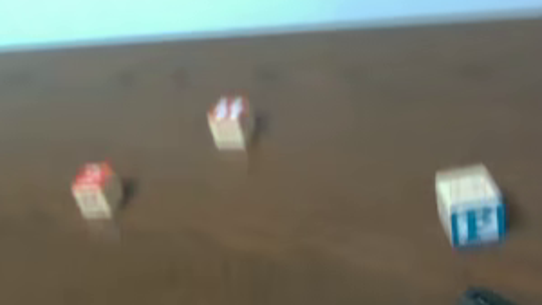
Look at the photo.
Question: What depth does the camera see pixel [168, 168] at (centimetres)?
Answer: Estimated at 51.9 cm.

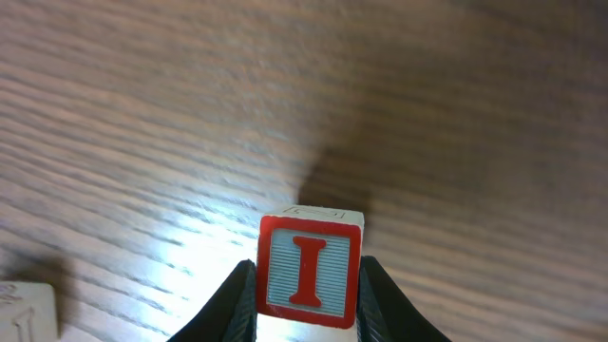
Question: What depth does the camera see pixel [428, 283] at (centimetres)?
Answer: Estimated at 12.8 cm.

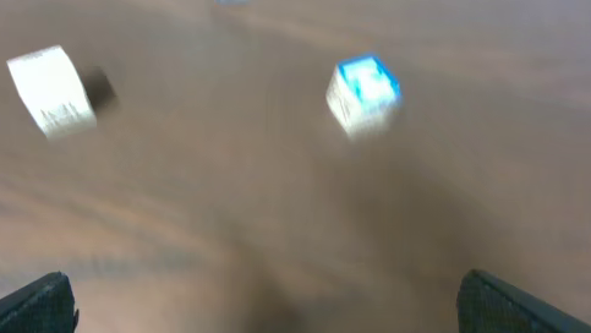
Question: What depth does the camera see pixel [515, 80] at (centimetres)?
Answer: Estimated at 31.2 cm.

